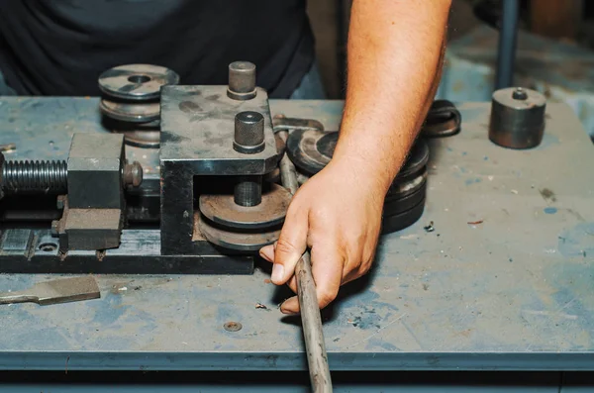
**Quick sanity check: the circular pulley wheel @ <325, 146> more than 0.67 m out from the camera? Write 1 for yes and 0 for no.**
1

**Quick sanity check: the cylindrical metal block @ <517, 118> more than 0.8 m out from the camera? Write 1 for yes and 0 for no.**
1

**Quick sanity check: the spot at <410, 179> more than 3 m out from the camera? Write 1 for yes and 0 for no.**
0

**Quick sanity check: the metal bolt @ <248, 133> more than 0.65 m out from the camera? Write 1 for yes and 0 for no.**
1

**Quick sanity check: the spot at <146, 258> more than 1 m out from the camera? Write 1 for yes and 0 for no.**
1

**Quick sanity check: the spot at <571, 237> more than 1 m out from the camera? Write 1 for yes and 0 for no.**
1

